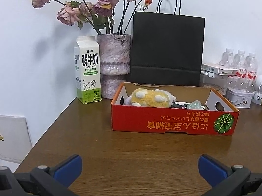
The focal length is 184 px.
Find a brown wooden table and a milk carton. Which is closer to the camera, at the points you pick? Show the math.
Brown wooden table: at (141, 151), depth ≈ 38.4 cm
Milk carton: at (88, 70), depth ≈ 58.8 cm
Comparison: 38.4 < 58.8
Closer to the camera: brown wooden table
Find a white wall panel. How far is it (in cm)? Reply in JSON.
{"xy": [5, 135], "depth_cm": 86.4}
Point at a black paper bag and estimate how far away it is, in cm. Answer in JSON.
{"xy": [167, 48], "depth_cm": 61.4}
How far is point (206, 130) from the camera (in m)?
0.448
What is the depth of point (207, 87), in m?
0.667
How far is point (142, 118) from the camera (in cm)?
43.9
